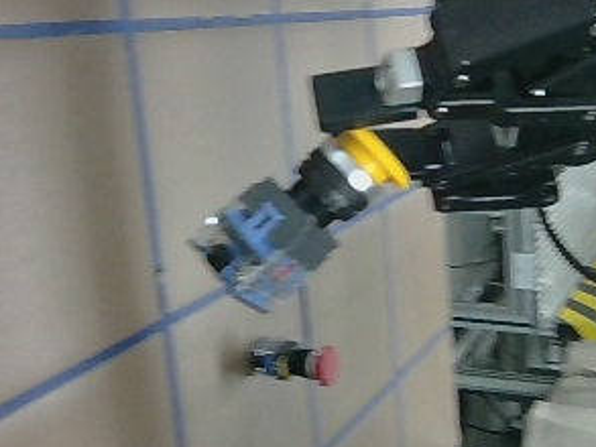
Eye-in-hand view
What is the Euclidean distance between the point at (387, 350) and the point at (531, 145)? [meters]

0.844

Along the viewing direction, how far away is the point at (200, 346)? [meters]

0.838

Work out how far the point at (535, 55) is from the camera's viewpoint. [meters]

0.350

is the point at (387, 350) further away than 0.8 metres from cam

yes

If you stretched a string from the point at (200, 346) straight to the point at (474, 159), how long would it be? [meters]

0.474

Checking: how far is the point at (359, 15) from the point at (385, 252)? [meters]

0.302

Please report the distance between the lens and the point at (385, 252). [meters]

1.208

